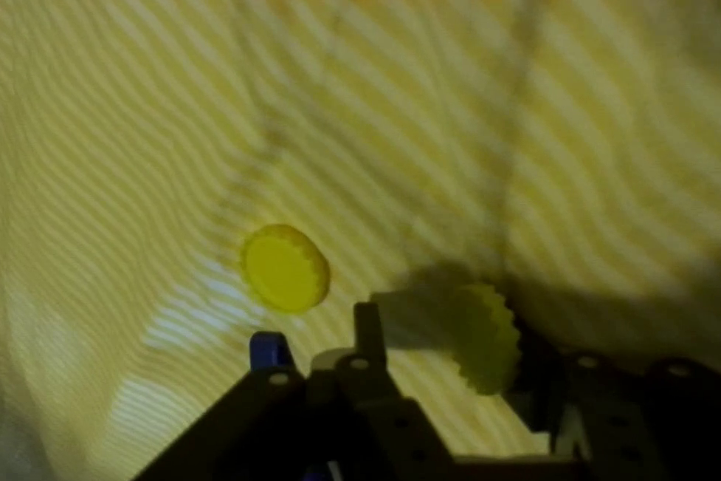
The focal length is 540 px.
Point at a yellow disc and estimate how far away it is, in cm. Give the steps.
Pixel: (285, 267)
Endpoints: (259, 230), (310, 307)
Span in the image = √((310 - 259)² + (307 - 230)²) = 92 px
Real span ≈ 3.2 cm
Depth = focal length × real span / span in the image = 540 × 3.2 / 92 = 18.8 cm
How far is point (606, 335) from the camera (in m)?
0.13
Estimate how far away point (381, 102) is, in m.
0.14
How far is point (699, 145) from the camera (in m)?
0.10
